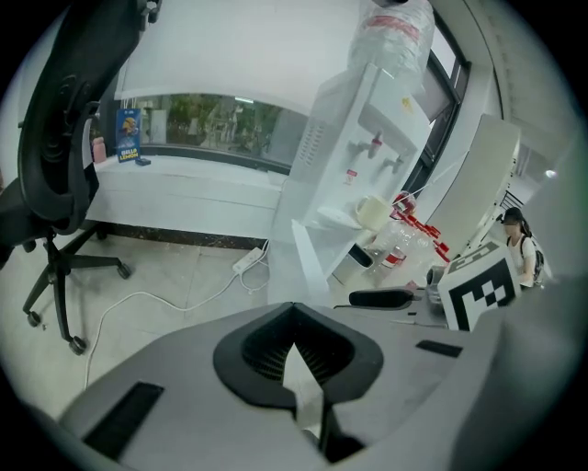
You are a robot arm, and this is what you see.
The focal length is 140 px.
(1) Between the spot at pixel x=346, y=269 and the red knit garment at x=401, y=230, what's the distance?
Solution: No red knit garment in this image
(2) Is a power strip in the frame?
Solution: Yes
